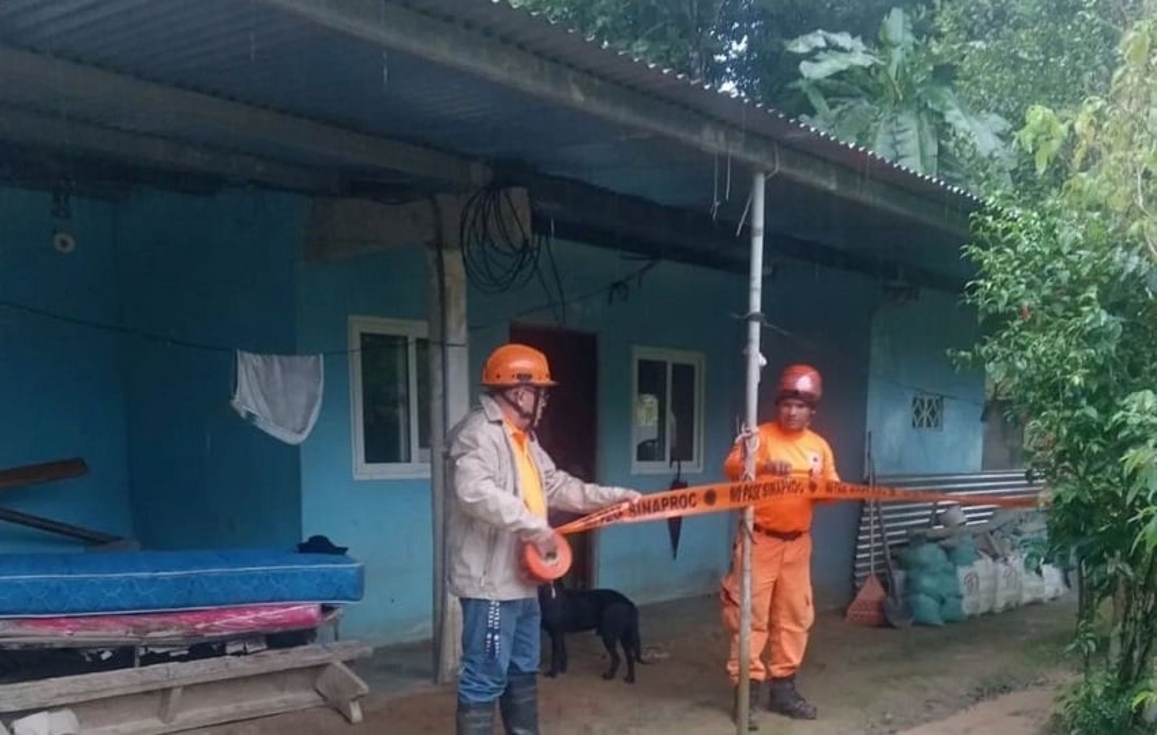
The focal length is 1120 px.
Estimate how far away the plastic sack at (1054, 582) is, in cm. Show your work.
Edge pixels: (1050, 564), (1050, 600)
Actual size ≈ 34.6 cm
Apparent size = 600 − 564 = 36 px
Distance from the camera = focal length × actual size ÷ apparent size = 1120 × 34.6 ÷ 36 = 1076.4 cm
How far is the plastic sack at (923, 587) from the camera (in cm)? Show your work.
Edge pixels: (905, 582), (942, 589)
Actual size ≈ 31.2 cm
Apparent size = √((942 − 905)² + (589 − 582)²) = 38 px
Distance from the camera = focal length × actual size ÷ apparent size = 1120 × 31.2 ÷ 38 = 919.6 cm
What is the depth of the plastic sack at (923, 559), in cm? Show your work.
Edge pixels: (903, 555), (947, 558)
Actual size ≈ 37.0 cm
Apparent size = √((947 − 903)² + (558 − 555)²) = 44 px
Distance from the camera = focal length × actual size ÷ apparent size = 1120 × 37.0 ÷ 44 = 941.8 cm
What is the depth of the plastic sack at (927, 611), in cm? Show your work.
Edge pixels: (906, 596), (943, 624)
Actual size ≈ 37.2 cm
Apparent size = √((943 − 906)² + (624 − 596)²) = 46 px
Distance from the camera = focal length × actual size ÷ apparent size = 1120 × 37.2 ÷ 46 = 905.7 cm
